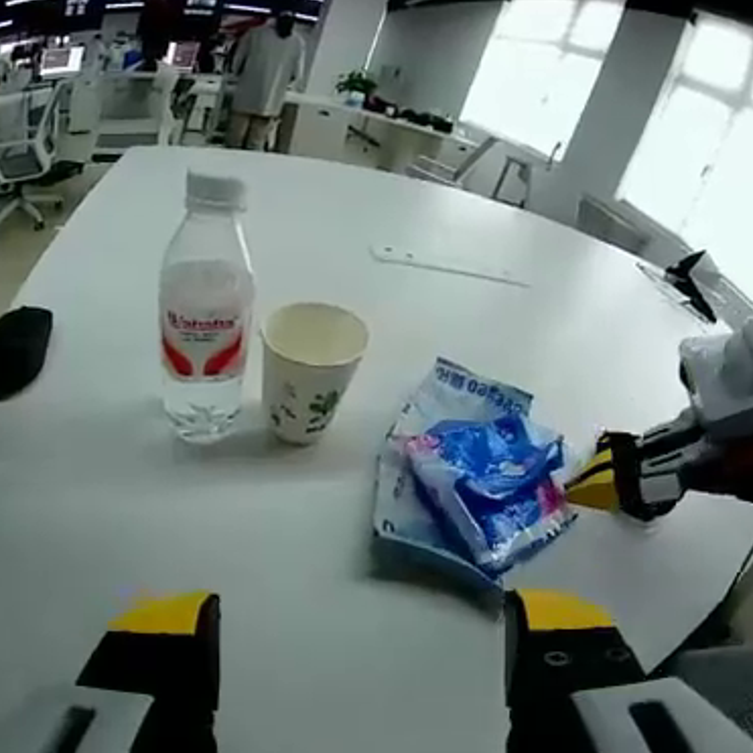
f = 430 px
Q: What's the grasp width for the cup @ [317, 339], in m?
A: ~0.057 m.
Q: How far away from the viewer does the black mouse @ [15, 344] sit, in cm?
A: ~25.6 cm.
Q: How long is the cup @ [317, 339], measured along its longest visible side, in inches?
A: ~3.8 in.
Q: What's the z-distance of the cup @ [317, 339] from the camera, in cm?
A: ~29.7 cm.
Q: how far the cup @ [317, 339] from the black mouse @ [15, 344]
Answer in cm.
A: ~24.9 cm.
